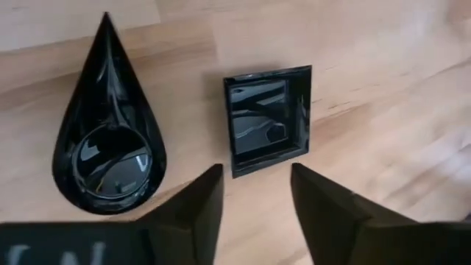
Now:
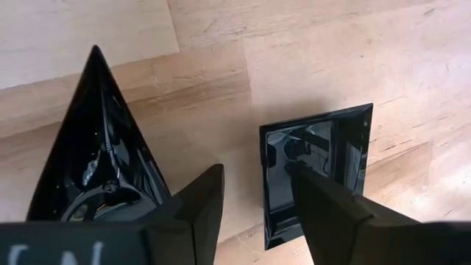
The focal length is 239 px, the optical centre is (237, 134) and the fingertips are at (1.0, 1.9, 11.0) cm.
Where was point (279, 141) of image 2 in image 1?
[239, 93]
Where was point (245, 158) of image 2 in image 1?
[214, 109]
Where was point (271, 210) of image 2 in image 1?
[236, 152]
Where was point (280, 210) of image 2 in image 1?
[245, 152]
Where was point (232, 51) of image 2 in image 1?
[202, 23]
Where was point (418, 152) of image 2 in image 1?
[357, 112]
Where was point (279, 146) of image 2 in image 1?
[238, 97]
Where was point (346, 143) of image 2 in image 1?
[296, 99]
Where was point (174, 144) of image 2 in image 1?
[159, 94]
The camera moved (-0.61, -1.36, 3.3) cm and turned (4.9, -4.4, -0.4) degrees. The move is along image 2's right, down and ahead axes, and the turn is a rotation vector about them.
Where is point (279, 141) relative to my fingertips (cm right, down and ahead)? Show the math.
In image 1: (239, 93)
Lens distortion: small
Corrected for the turn = (239, 93) rotated by (-4.9, 4.4, 0.4) degrees = (258, 114)
Shift in y = 114 - 141 = -27 px
Pixels from centre = 114 - 134 = -20 px
Depth = (focal length * move down - pixels from centre * move ahead) / shift = (239 * (-1.36) - (-20) * 3.3) / (-27) = (-325.04 - (-66)) / (-27) = -259.04 / (-27) = 9.6 cm
Right of the camera = (x - centre x) * depth / focal length = (279 - 237) * 9.6 / 239 = 1.7 cm
Down from the camera = (y - centre y) * depth / focal length = (141 - 134) * 9.6 / 239 = 0.3 cm
From the fingertips = (right, down, depth) - fingertips = (1.7, 0.3, 9.6) - (1.0, 1.9, 11.0) = (0.7, -1.6, -1.4) cm
Between the fingers? no
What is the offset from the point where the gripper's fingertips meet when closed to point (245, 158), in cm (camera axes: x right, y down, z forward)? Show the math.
In image 1: (214, 109)
Lens distortion: small
Corrected for the turn = (214, 109) rotated by (-4.9, 4.4, 0.4) degrees = (233, 130)
Shift in y = 130 - 158 = -28 px
Pixels from centre = 130 - 134 = -4 px
Depth = (focal length * move down - pixels from centre * move ahead) / shift = (239 * (-1.36) - (-4) * 3.3) / (-28) = (-325.04 - (-13.2)) / (-28) = -311.84 / (-28) = 11.1 cm
Right of the camera = (x - centre x) * depth / focal length = (245 - 237) * 11.1 / 239 = 0.4 cm
Down from the camera = (y - centre y) * depth / focal length = (158 - 134) * 11.1 / 239 = 1.1 cm
From the fingertips = (right, down, depth) - fingertips = (0.4, 1.1, 11.1) - (1.0, 1.9, 11.0) = (-0.6, -0.8, 0.1) cm
Between the fingers? yes
